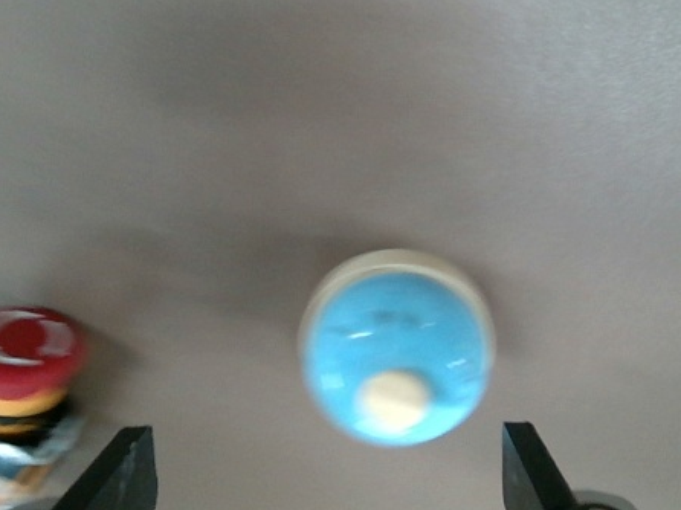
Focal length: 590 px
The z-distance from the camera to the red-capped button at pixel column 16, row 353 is 20 centimeters.
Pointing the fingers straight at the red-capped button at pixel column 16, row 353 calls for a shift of 11 centimeters to the left and 1 centimeter up.
